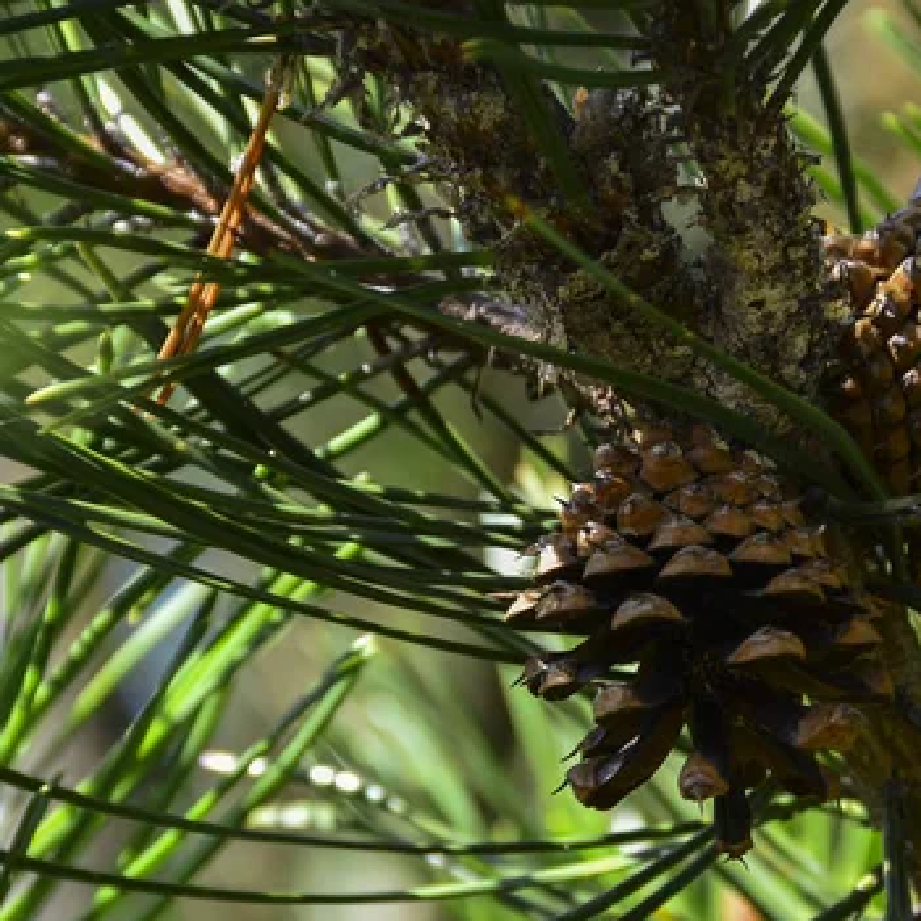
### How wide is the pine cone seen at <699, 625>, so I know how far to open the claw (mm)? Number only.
65

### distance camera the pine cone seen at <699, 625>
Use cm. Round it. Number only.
48

